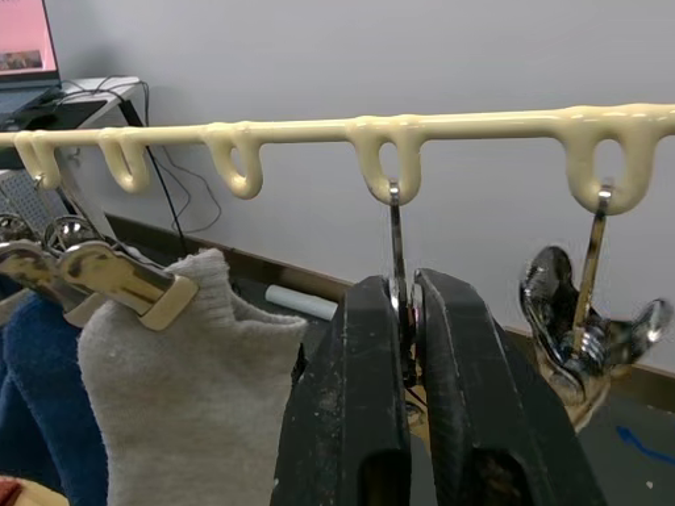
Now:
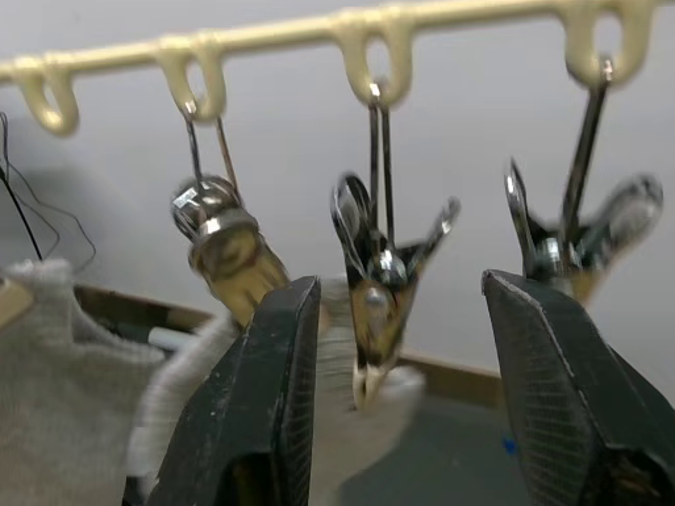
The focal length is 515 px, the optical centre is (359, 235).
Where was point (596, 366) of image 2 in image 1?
on the gripper
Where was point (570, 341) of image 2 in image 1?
on the gripper
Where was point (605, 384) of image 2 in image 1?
on the gripper
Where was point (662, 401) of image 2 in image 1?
on the gripper
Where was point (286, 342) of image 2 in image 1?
on the gripper
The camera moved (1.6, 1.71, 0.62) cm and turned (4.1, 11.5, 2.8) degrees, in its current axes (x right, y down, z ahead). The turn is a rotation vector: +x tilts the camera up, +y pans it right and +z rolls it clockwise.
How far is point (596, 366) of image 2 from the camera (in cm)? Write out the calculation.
Match in image 1: it moves with the camera, so can't triangulate
Depth by eye ≈ 6.9 cm
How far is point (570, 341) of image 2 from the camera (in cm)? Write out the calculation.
Match in image 1: it moves with the camera, so can't triangulate
Depth by eye ≈ 7.3 cm
